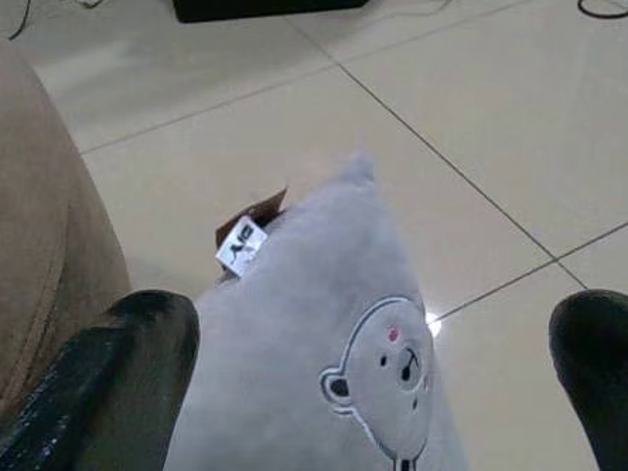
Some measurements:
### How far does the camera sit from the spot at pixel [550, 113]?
92.1 cm

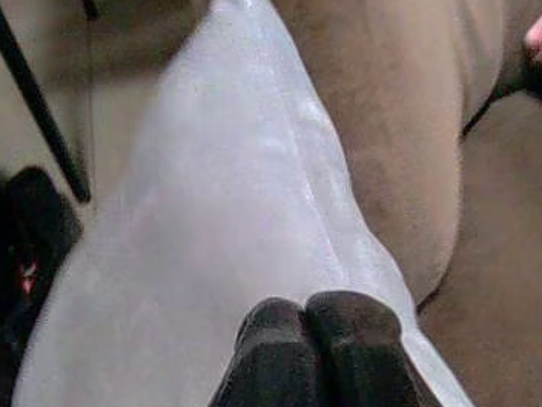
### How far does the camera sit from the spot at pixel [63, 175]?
114.7 cm

